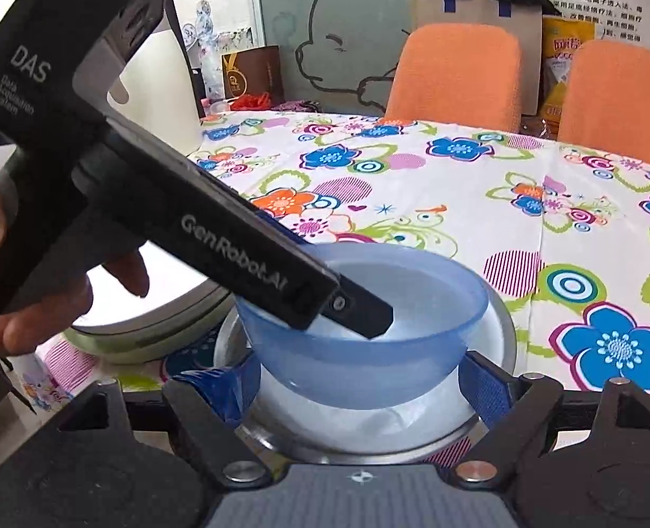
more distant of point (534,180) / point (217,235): Point (534,180)
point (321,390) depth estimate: 12 cm
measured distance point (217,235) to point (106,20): 8 cm
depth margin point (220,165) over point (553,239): 24 cm
